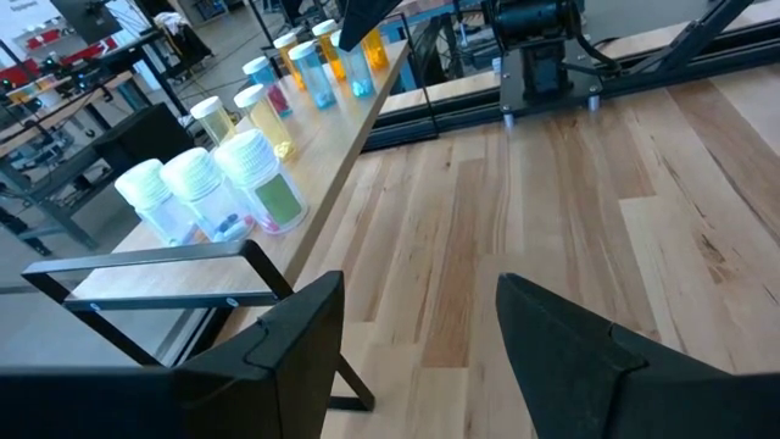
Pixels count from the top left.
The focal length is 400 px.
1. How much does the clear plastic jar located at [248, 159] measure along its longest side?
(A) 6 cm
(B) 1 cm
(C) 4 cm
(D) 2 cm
(A)
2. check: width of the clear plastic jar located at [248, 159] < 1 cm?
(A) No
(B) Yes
(A)
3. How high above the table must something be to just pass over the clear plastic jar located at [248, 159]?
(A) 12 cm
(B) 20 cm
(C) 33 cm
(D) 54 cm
(B)
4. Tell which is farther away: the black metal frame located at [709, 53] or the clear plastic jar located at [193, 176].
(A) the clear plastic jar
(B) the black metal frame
(B)
